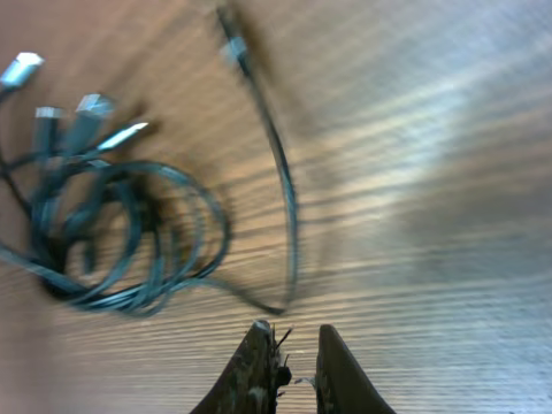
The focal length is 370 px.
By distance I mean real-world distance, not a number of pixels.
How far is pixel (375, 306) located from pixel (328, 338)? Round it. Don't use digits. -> twelve centimetres
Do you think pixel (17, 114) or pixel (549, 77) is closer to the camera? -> pixel (549, 77)
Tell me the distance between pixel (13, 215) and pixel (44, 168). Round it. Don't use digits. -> nine centimetres
